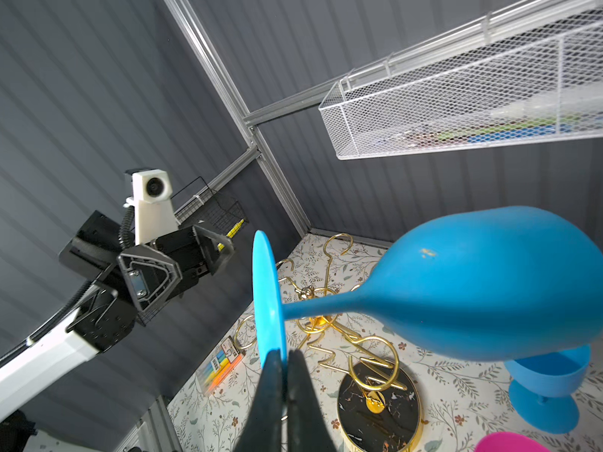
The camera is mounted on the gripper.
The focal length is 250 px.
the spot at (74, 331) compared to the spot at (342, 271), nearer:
spot at (74, 331)
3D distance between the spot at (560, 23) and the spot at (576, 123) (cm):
12.3
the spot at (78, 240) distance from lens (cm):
29.0
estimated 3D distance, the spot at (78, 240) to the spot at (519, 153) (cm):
67.2
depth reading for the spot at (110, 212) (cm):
63.7
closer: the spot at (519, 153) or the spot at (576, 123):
spot at (576, 123)
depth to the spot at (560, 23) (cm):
31.3
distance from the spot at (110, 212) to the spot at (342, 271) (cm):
66.7
